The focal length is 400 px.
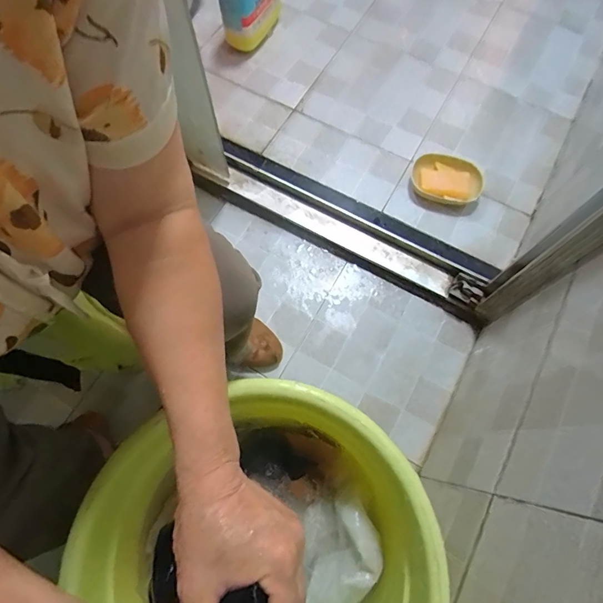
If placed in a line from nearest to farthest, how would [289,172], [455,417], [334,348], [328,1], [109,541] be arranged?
[109,541], [455,417], [334,348], [289,172], [328,1]

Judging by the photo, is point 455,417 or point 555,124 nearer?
point 455,417

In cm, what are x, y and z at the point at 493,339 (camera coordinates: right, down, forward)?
(33.8, 6.7, 70.4)

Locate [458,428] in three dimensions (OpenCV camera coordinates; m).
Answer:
(0.249, 0.201, 0.631)

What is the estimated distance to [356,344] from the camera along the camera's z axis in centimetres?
78.2

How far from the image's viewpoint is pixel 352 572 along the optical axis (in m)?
0.48

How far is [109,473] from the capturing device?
413 millimetres

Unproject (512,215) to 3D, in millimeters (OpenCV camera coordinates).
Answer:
(456, -186, 865)

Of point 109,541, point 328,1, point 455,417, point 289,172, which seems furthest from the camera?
point 328,1

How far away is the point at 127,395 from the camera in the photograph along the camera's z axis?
2.545 ft

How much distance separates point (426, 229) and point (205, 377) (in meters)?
0.66

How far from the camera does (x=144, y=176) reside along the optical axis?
0.943ft

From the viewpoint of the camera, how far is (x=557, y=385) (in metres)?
0.44

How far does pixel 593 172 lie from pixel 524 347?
1.418 ft

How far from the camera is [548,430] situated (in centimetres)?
40.5

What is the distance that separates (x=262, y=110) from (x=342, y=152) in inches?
9.04

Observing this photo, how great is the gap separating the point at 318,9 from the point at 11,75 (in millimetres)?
1175

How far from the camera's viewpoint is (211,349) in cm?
30.7

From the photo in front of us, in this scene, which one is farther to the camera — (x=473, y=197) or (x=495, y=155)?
(x=495, y=155)

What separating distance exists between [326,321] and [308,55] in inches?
28.45

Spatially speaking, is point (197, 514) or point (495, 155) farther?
point (495, 155)

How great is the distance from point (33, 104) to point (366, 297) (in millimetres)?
664

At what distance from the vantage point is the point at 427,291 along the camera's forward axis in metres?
0.79
